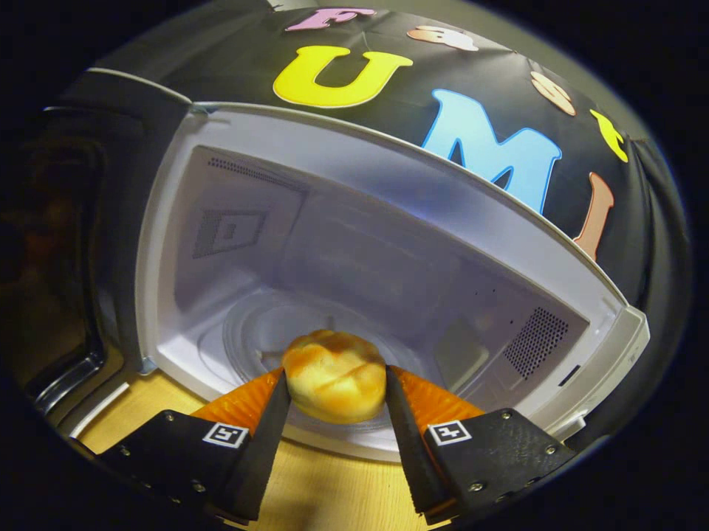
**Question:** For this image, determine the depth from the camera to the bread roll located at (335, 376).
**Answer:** 11.6 cm

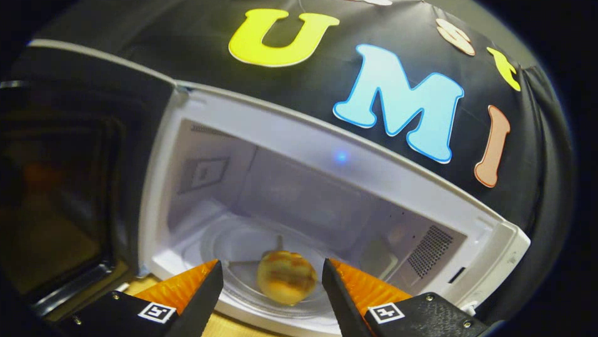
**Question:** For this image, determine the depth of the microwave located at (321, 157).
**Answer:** 12.1 cm

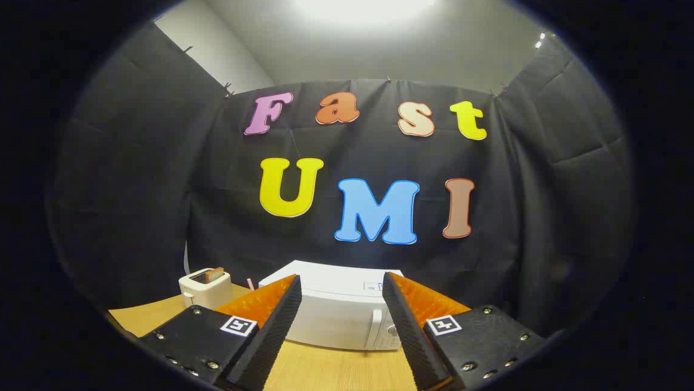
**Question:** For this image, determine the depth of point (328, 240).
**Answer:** 78.3 cm

